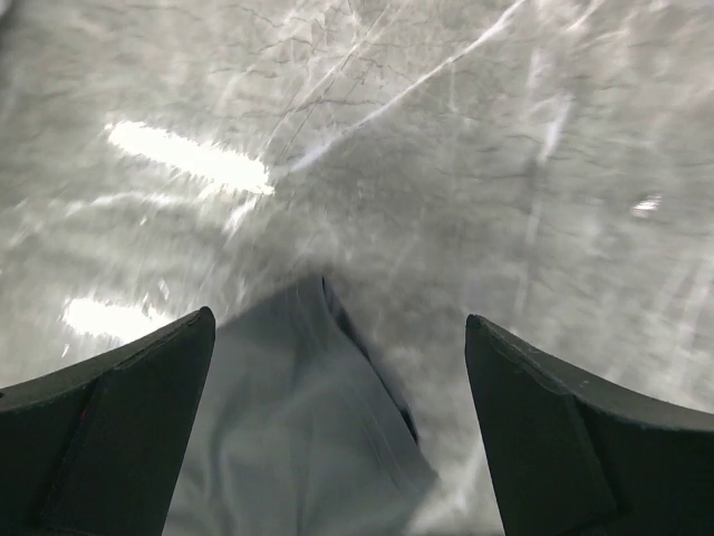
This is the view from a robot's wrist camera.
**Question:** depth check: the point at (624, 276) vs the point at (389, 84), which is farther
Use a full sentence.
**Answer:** Comparing the point at (624, 276) with the point at (389, 84), the object at greater depth is the point at (624, 276).

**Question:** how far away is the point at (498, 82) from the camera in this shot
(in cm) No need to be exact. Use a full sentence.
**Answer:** The range from the camera to the point at (498, 82) is 19 centimetres.

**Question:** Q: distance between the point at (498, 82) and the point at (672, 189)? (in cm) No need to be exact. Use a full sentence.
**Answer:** The direct distance between the point at (498, 82) and the point at (672, 189) works out to 10 centimetres.

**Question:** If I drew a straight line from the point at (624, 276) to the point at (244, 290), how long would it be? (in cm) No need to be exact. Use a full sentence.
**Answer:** The point at (624, 276) and the point at (244, 290) sit about 18 centimetres from each other.

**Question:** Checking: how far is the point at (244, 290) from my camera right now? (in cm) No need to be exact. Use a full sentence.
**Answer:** The point at (244, 290) has a depth from the camera of 19 centimetres.

